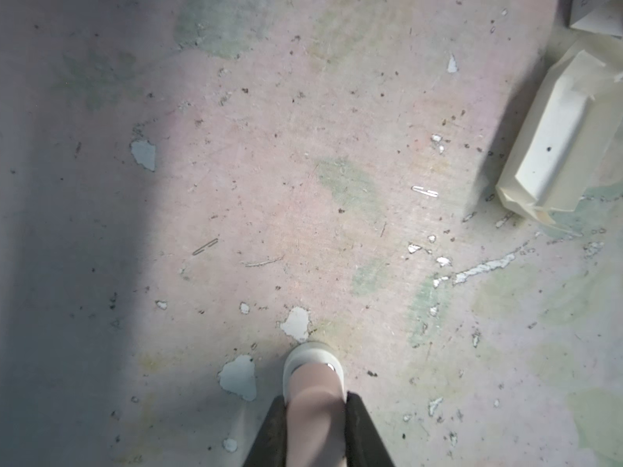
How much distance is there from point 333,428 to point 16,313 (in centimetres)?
13.5

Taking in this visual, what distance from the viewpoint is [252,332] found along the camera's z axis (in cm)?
11.7

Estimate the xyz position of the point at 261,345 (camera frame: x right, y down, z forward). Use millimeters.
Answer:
(-23, 48, 118)

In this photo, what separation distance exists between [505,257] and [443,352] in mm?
53

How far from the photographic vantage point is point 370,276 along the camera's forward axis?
122 mm

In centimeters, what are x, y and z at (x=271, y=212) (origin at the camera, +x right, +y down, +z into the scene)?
(-1.8, -0.8, 11.7)

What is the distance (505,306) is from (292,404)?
0.116 meters

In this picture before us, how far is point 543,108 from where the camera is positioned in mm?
119

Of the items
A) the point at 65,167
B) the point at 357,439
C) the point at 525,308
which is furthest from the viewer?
the point at 525,308

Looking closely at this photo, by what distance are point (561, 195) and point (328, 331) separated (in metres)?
0.123

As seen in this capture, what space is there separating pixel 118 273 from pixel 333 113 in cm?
11.2

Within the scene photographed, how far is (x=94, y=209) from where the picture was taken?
110mm

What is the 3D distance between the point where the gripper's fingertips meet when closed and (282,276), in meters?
0.050

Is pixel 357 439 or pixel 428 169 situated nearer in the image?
pixel 357 439

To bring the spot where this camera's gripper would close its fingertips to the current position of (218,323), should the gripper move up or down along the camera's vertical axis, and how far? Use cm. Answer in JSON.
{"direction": "up", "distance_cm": 2.0}

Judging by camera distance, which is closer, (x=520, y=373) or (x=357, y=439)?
(x=357, y=439)

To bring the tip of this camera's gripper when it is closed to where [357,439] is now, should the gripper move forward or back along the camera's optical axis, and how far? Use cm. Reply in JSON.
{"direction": "back", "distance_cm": 2.2}

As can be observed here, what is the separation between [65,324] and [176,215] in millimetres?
63

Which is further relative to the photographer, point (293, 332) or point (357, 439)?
point (293, 332)

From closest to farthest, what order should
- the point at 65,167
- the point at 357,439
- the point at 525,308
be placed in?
1. the point at 357,439
2. the point at 65,167
3. the point at 525,308

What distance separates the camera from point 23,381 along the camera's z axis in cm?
10.9

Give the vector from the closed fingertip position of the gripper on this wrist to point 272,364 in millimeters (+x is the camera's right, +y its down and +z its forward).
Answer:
(-19, -1, 28)

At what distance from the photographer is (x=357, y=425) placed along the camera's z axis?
0.237 ft

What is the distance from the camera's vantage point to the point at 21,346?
0.109 m

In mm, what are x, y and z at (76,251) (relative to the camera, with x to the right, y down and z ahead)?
(-97, 7, 110)

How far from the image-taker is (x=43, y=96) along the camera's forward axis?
10.8cm

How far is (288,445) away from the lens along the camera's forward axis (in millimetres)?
77
